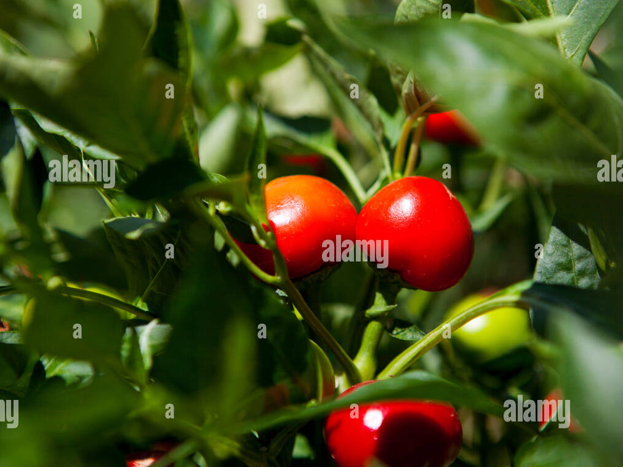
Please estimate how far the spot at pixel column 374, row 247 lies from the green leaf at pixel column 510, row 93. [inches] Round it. 2 inches
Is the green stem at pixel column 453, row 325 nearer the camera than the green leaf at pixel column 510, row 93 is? nope
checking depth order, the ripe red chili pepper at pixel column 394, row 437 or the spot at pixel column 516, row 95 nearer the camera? the spot at pixel column 516, row 95
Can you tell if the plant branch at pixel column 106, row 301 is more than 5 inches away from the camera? yep
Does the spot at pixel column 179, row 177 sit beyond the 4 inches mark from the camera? yep
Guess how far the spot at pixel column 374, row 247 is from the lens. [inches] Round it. 7 inches
